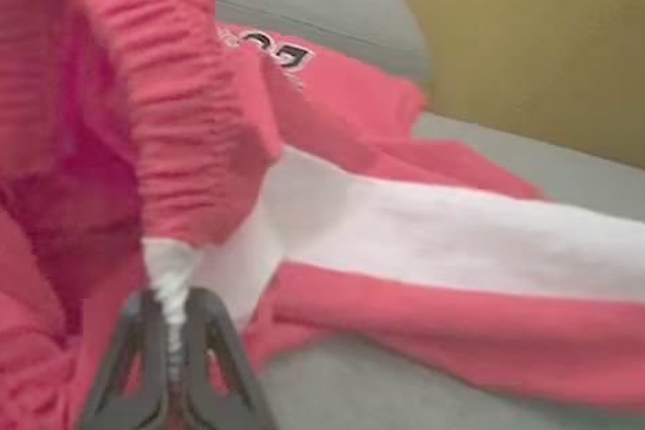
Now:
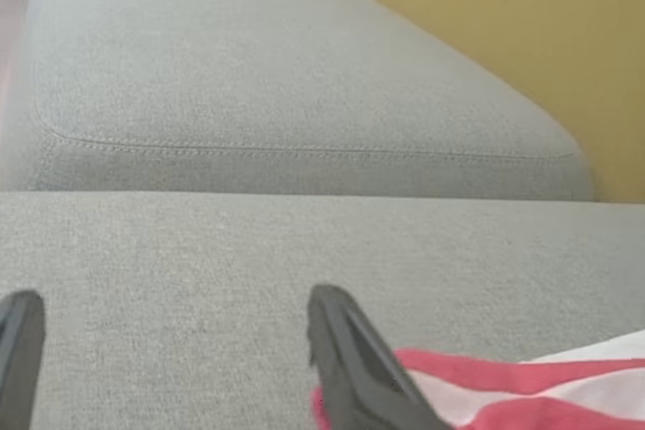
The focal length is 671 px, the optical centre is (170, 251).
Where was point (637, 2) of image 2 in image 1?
out of view
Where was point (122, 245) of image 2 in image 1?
out of view
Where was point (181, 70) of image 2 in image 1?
out of view
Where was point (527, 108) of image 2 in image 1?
out of view
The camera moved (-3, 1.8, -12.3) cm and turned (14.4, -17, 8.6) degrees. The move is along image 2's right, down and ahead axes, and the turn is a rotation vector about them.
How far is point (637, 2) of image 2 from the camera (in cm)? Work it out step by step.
Match in image 1: out of view, so can't triangulate
Depth ≈ 63.9 cm
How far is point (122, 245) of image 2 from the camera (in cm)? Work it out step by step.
Match in image 1: out of view, so can't triangulate
Depth ≈ 33.7 cm
